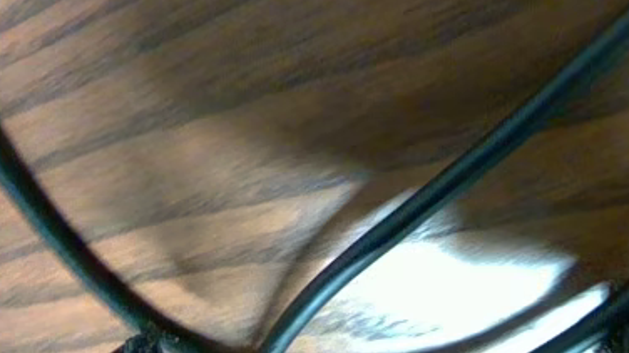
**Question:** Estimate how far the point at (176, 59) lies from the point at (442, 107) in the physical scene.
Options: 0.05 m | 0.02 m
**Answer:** 0.05 m

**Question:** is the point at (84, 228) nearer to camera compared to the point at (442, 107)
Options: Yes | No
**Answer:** No

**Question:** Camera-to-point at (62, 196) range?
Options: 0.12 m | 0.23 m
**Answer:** 0.12 m

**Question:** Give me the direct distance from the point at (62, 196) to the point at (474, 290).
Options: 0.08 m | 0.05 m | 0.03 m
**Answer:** 0.08 m

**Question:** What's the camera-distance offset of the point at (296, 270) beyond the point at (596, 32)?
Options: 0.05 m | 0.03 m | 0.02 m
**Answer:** 0.03 m

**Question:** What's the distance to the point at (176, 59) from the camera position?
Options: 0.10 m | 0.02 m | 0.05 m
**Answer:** 0.10 m

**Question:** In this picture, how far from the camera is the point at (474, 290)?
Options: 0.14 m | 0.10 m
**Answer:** 0.10 m

